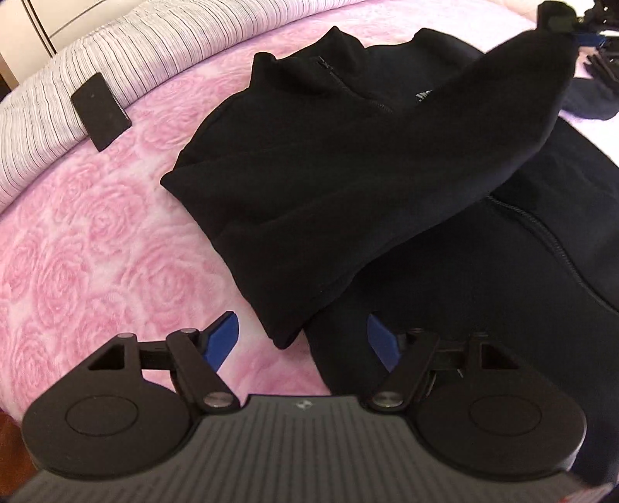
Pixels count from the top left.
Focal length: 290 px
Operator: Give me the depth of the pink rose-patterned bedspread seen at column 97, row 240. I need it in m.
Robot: around 0.273 meters
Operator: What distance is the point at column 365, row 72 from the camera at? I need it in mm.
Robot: around 343 millimeters
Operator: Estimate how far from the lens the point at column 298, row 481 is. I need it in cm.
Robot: around 3.8 centimeters
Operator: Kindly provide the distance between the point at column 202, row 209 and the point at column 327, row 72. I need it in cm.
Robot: around 24.1 centimeters
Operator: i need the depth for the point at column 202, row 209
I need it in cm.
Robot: around 25.1 centimeters
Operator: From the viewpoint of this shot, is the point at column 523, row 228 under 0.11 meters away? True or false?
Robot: false
